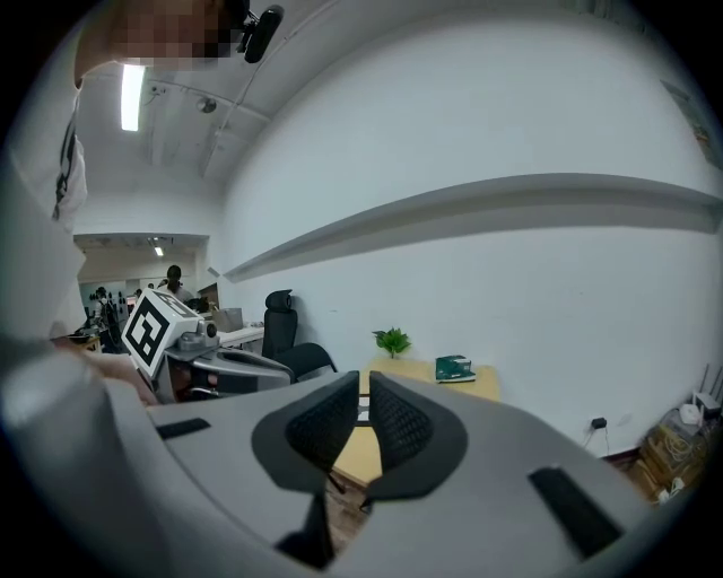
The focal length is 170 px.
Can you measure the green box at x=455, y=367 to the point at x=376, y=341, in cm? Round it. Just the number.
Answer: 42
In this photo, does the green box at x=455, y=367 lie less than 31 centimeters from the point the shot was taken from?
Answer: No.
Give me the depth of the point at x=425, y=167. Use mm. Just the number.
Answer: 587
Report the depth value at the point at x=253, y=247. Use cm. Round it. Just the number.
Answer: 148
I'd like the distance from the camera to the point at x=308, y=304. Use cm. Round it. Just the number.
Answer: 128
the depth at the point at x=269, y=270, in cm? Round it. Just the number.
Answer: 162
